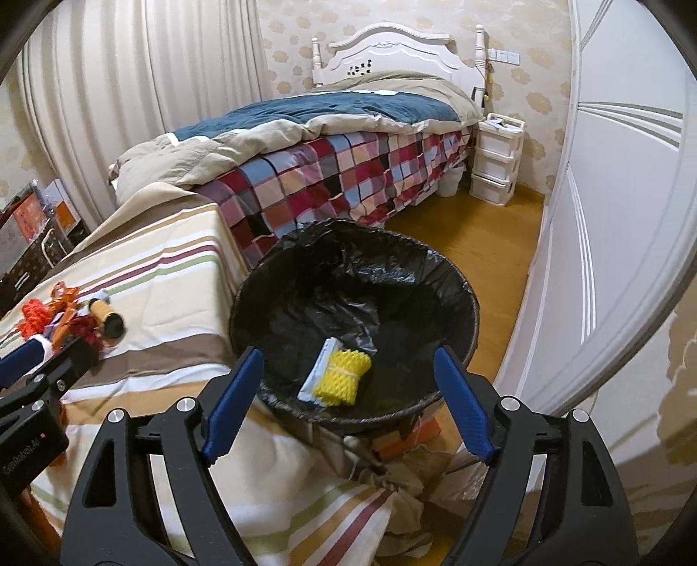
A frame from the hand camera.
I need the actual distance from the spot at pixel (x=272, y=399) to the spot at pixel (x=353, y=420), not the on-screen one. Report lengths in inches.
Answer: 2.7 in
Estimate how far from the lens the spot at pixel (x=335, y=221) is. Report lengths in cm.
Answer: 36.6 cm
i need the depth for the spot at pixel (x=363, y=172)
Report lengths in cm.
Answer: 77.9 cm
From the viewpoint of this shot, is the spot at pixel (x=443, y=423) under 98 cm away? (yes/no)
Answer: yes
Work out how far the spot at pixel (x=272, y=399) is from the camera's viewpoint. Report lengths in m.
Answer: 0.198 m
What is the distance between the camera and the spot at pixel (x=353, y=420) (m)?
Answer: 0.183 m
